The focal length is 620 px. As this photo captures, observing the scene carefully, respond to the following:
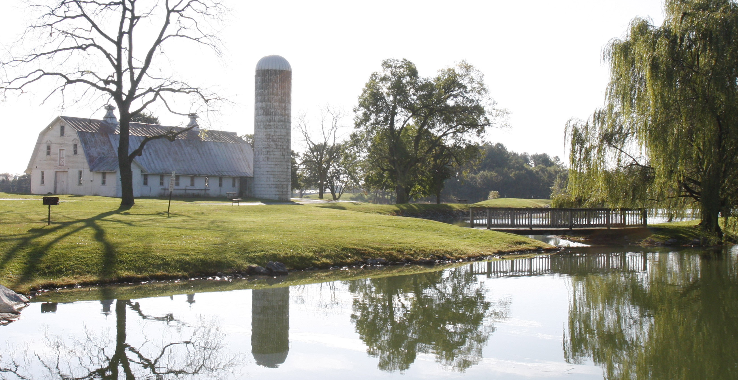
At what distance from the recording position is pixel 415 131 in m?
52.6

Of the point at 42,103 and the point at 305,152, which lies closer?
the point at 42,103

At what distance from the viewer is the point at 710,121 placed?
23.8 m

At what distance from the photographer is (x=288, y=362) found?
361 inches

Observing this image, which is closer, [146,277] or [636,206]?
[146,277]

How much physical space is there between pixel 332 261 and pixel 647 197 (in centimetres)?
1439

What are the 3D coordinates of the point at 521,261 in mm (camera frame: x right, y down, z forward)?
(5506, 2572, 23073)

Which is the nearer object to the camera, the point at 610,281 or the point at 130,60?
the point at 610,281

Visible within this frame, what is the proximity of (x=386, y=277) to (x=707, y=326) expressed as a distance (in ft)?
27.6

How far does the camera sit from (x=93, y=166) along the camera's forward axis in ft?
133

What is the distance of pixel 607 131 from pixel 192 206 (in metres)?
20.2

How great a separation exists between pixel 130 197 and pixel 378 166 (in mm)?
26030

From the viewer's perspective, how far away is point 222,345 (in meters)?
9.86

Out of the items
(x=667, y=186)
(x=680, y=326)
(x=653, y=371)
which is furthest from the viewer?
(x=667, y=186)

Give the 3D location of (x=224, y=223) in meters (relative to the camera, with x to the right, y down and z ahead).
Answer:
(-5.76, 1.32, 24.47)

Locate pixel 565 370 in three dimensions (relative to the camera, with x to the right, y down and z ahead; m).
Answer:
(2.79, 2.57, 9.12)

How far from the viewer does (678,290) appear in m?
16.6

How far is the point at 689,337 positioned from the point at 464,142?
3921 cm

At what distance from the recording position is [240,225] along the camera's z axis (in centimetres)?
2416

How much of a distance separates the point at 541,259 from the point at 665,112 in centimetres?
727

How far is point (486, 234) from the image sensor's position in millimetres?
28290

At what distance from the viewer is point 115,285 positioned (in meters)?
15.0

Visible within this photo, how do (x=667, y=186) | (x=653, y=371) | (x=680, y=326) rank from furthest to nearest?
(x=667, y=186)
(x=680, y=326)
(x=653, y=371)
